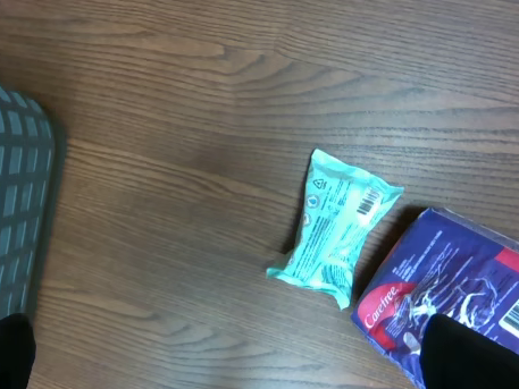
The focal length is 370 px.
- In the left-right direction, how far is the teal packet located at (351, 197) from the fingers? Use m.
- right: 0.116 metres
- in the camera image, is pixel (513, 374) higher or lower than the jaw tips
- lower
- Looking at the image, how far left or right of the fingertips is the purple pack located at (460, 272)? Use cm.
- right: 17.7 centimetres
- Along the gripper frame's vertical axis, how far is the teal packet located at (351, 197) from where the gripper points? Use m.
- down: 0.066 metres
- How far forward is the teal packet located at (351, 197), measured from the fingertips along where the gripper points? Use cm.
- 22.6 centimetres
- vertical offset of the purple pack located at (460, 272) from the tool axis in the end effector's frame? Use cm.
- down: 9.0 centimetres
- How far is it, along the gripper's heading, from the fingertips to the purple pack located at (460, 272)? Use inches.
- 5.9 inches
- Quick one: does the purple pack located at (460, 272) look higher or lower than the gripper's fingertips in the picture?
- higher
